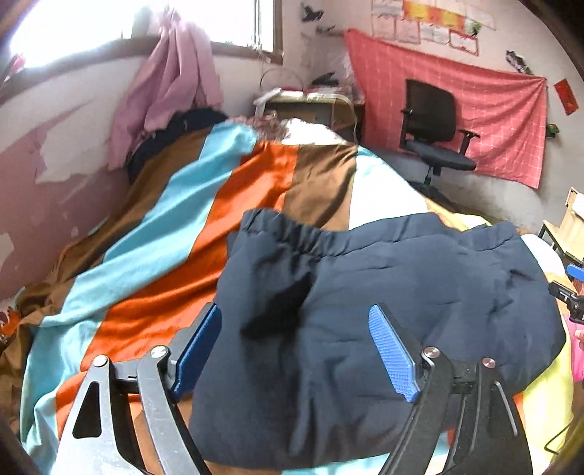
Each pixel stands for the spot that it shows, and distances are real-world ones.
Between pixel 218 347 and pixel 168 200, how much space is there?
32.1 cm

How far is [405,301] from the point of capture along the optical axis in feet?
0.56

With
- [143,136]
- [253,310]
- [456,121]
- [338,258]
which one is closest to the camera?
[253,310]

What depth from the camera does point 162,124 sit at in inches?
18.49

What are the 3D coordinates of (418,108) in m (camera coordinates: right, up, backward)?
(0.903, 0.984, -1.204)

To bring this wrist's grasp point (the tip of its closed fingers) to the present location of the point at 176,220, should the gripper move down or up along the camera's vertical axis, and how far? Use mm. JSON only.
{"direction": "up", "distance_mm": 75}

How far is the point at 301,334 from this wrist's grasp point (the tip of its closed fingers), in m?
0.06

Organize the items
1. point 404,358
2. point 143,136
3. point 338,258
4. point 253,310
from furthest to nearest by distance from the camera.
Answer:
point 143,136
point 338,258
point 253,310
point 404,358

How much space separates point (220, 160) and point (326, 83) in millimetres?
1332

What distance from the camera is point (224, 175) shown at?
419 mm

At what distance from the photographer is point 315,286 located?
203mm

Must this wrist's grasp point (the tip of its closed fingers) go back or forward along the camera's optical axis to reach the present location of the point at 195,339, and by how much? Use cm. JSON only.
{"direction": "back", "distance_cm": 5.1}

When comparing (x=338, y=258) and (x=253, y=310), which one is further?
(x=338, y=258)

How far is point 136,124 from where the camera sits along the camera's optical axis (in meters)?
0.42

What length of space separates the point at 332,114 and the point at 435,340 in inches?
35.63

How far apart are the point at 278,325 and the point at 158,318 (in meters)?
0.19

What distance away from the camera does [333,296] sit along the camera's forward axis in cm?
19.1

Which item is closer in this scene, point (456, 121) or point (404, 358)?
point (404, 358)

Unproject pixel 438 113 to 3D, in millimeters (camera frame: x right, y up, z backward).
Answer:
(1069, 969, -1178)

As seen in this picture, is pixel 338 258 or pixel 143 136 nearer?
pixel 338 258

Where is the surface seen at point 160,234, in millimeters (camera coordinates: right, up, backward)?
(-213, 16, -312)

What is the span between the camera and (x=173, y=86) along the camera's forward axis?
439 millimetres

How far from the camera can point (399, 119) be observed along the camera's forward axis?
4.735 feet

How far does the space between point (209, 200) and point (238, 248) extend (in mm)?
217

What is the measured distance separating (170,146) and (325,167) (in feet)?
1.38

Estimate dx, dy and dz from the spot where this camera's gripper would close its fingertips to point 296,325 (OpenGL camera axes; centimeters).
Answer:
(0.3, -3.4, -5.3)

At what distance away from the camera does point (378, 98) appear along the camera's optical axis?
4.630 feet
